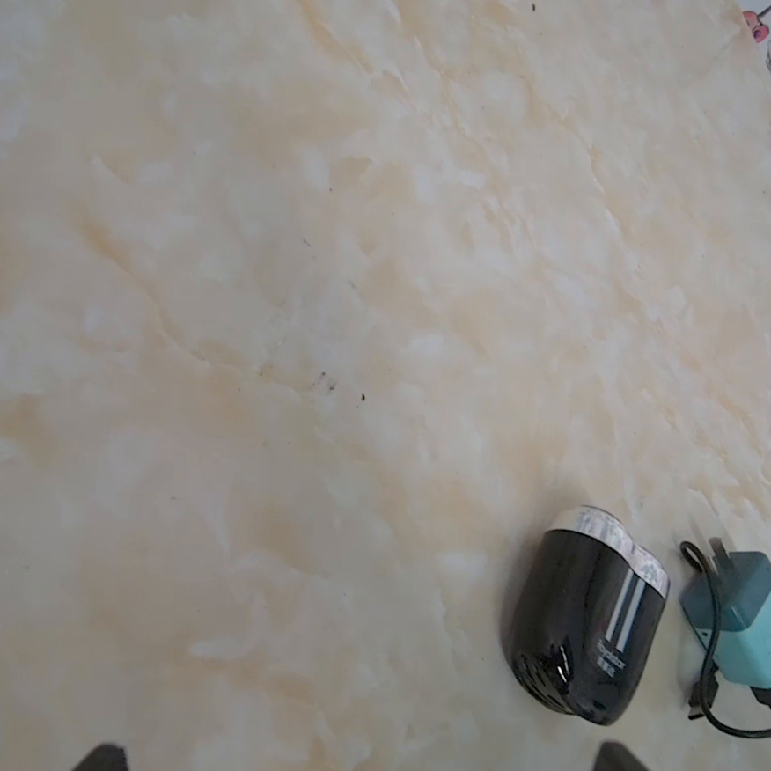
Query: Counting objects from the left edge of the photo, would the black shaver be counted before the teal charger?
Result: yes
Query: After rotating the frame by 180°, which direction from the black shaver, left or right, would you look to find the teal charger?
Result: left
